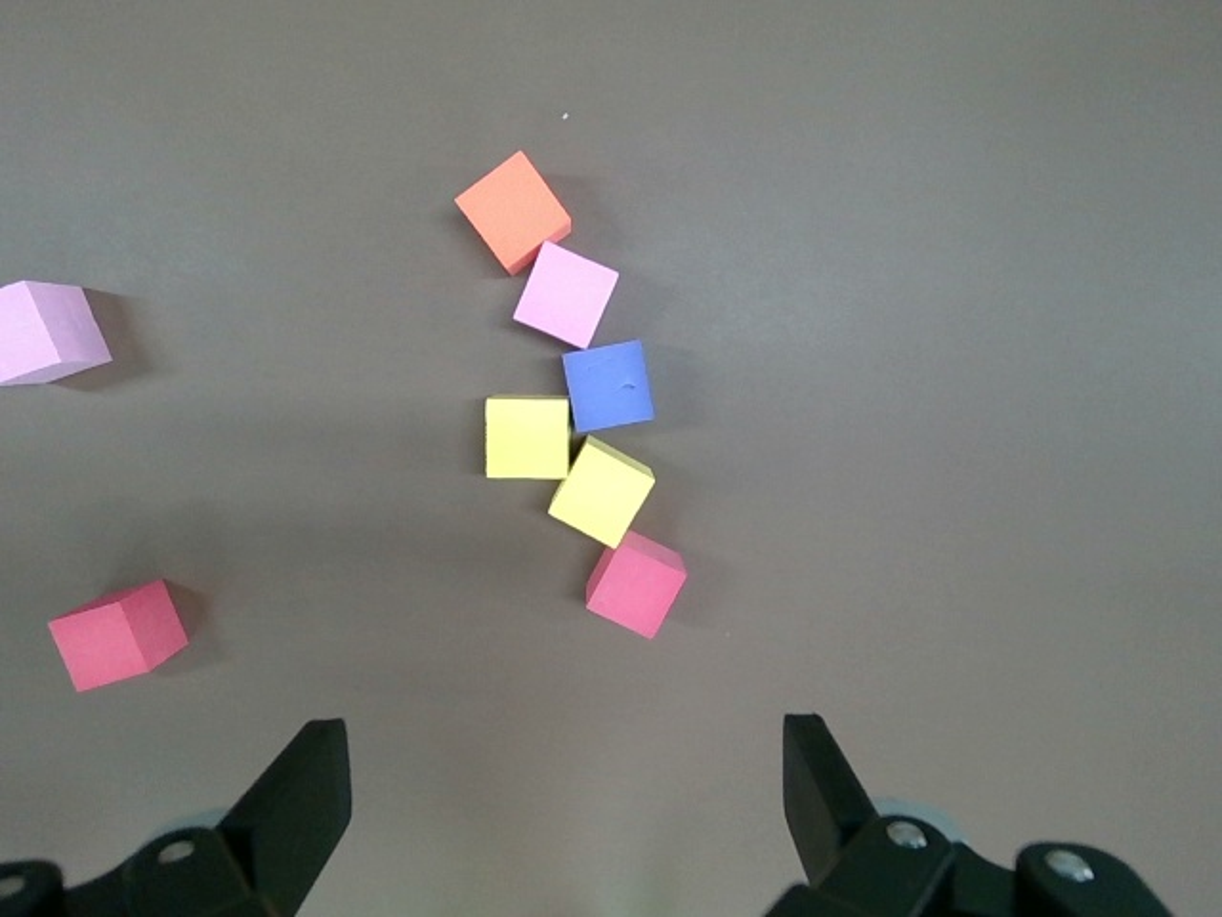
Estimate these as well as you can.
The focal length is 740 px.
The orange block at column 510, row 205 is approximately 2 in in width.
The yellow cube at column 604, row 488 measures 2 in across.
